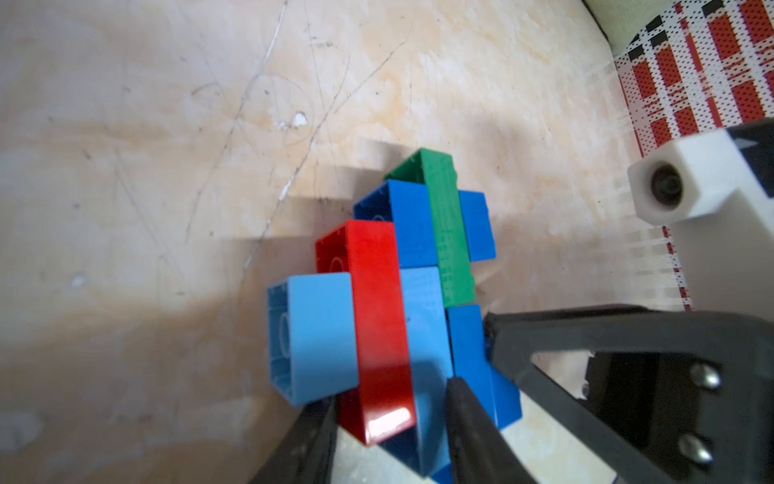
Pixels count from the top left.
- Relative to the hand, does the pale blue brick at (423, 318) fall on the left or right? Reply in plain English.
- Relative to the end effector, the pale blue brick at (423, 318) falls on the right.
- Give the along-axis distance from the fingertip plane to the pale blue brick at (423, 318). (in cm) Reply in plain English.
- Along the gripper's pointing direction, the pale blue brick at (423, 318) lies ahead of the fingertips by 1.2 centimetres.
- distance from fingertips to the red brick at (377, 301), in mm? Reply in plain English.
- The gap between the jaw tips and the red brick at (377, 301) is about 33 millimetres.
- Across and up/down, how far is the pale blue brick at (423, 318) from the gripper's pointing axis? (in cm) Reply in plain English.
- The alignment correction needed for the pale blue brick at (423, 318) in the gripper frame is 1.2 centimetres to the right and 2.1 centimetres up.
